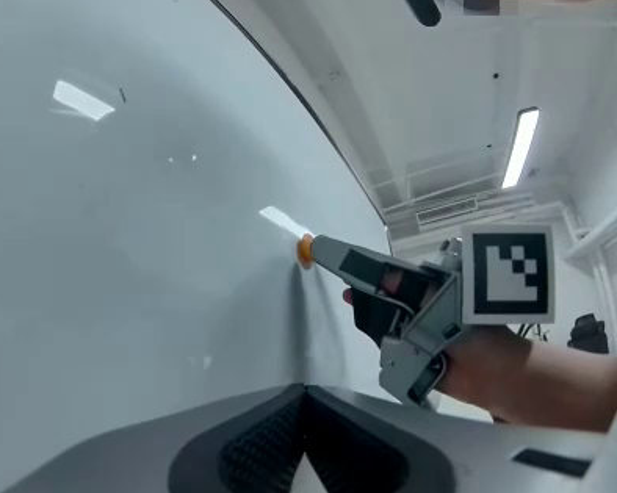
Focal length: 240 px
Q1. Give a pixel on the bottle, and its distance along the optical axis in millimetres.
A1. I can't see the bottle here.

Q2. What distance is there between the magnet at column 306, row 251 and the spot at pixel column 277, row 122? Tell me briefly.
A2. I get 169 mm.

